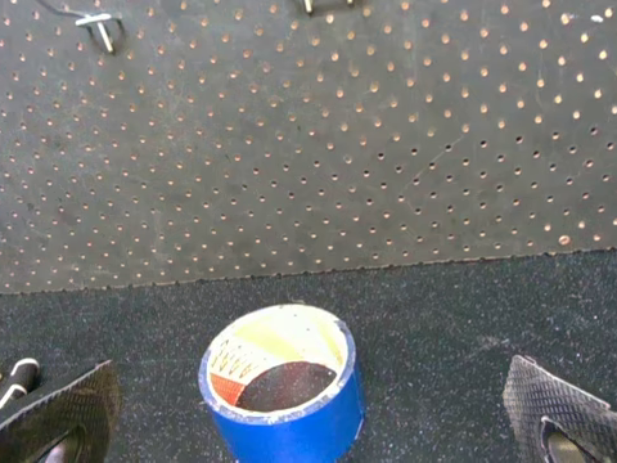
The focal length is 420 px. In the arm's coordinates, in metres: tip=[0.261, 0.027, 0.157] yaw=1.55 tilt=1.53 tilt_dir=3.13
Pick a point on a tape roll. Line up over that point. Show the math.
Tape roll: pixel (282, 385)
Spot straight below the gripper: below the image
Offset right in the image ≈ -0.050 m
Offset up in the image ≈ 0.125 m
Image right, in the arm's axes = (cos(yaw), sin(yaw)) = (cos(1.55), sin(1.55)) = (0.021, 1.000)
Image up, in the arm's axes = (-sin(yaw), cos(yaw)) = (-1.000, 0.021)
Move = offset right · image right + offset up · image up = -0.050 · (0.021, 1.000) + 0.125 · (-1.000, 0.021) = (-0.126, -0.047) m
Goal = tip + move = (0.261, 0.027) + (-0.126, -0.047) = (0.135, -0.020) m
Length of the move = √((-0.126)² + (-0.047)²) = 0.134 m
Already lined up (within 0.02 m)? 0.134 ≥ 0.02, so no
